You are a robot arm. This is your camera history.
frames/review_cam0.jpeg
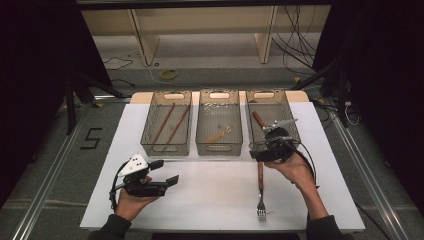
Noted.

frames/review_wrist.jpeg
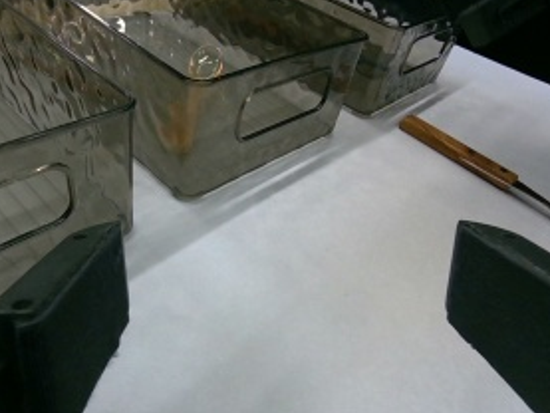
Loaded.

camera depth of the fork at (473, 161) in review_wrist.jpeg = 333 mm
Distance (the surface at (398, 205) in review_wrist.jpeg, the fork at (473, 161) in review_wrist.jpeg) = 87 mm
